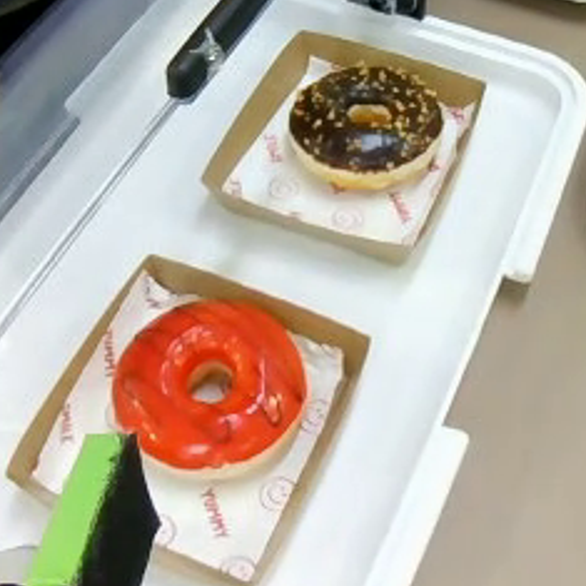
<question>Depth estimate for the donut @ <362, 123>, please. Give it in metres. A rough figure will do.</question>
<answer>0.53 metres</answer>
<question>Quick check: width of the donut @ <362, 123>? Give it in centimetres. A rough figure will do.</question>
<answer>9 centimetres</answer>
